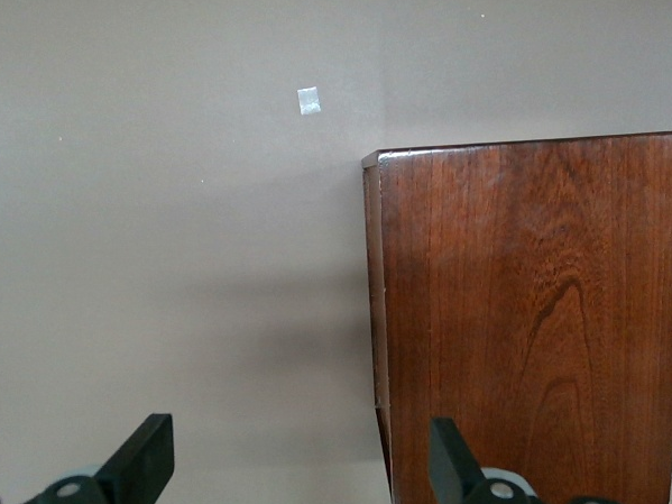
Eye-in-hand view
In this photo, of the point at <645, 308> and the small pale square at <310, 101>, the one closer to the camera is the point at <645, 308>.
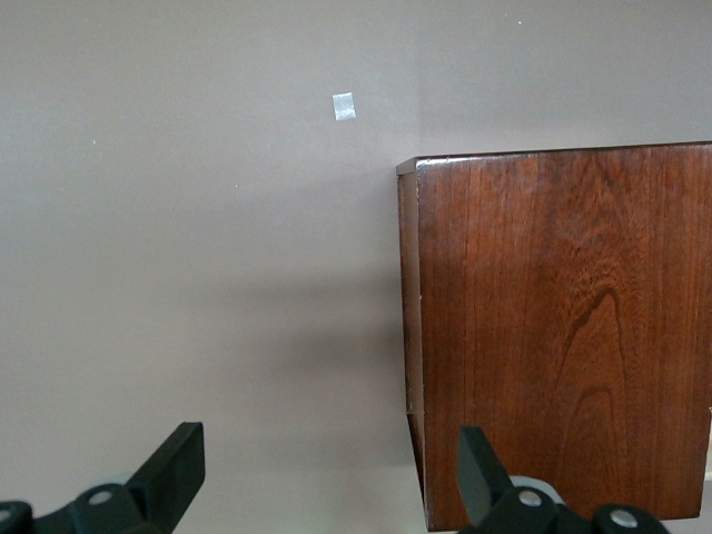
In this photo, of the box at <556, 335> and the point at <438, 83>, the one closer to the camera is the box at <556, 335>.
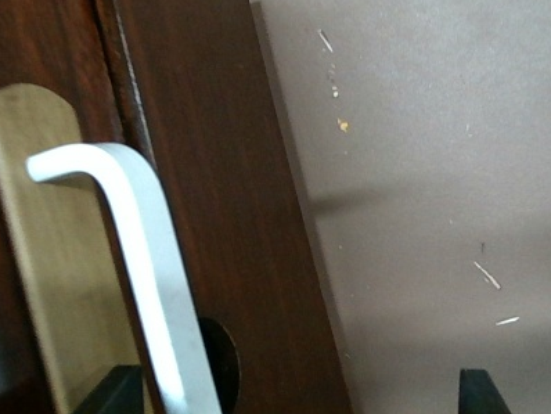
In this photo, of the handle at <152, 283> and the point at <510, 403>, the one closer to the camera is the handle at <152, 283>.
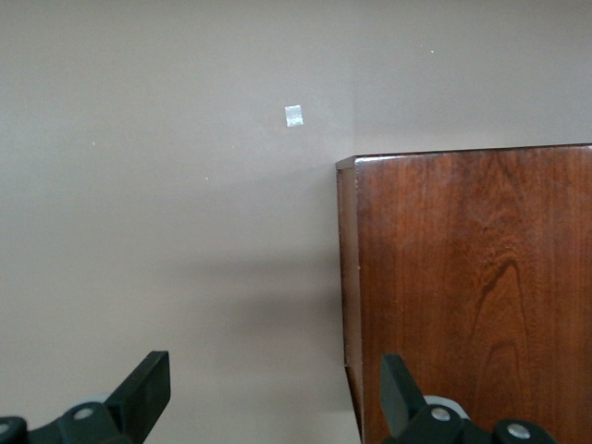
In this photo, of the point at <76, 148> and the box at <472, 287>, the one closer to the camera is the box at <472, 287>.
